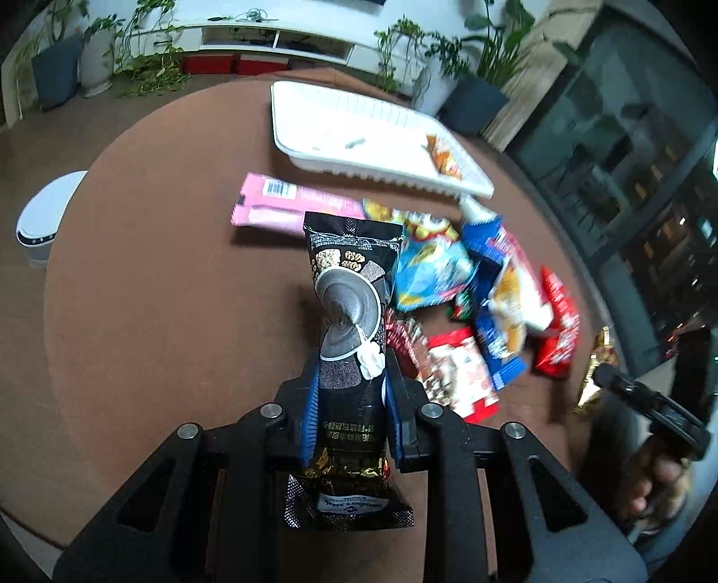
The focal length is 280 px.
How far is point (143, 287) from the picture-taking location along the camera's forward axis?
0.133m

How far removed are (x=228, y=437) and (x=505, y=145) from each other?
3.196 m

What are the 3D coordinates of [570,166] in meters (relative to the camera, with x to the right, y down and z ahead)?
(2.190, -1.279, 1.909)

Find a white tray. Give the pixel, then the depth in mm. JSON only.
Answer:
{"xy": [382, 172], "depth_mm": 260}

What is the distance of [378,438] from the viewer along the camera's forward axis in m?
0.086

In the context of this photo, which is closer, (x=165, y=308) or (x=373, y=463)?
(x=373, y=463)

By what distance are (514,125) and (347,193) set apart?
2913 mm

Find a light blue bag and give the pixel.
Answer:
[430, 268]

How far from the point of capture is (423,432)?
6.9 centimetres

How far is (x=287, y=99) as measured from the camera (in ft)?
1.017

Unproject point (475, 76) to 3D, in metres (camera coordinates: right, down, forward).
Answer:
(1.026, -1.827, 1.604)

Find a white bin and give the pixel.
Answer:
(45, 215)

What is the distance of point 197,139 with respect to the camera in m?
0.215

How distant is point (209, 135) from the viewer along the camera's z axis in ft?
0.734

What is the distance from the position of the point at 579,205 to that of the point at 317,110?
288.0 cm

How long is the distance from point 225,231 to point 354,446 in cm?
16.0

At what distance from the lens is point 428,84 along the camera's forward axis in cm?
170.2

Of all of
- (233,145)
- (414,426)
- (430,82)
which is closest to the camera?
(414,426)

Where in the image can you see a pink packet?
(287, 204)

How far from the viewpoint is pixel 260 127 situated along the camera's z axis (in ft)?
0.851

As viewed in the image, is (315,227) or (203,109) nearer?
(315,227)

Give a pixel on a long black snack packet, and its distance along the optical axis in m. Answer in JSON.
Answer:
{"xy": [350, 278], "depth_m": 0.113}
